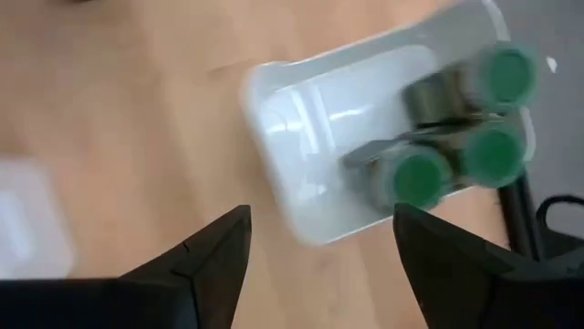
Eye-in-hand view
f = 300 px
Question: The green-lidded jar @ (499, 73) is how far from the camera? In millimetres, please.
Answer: Approximately 191 millimetres.

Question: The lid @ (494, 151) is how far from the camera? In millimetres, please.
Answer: Approximately 193 millimetres.

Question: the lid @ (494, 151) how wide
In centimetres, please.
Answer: Approximately 4.1 centimetres.

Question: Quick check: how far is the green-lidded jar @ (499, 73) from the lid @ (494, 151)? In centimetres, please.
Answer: Approximately 5.1 centimetres.

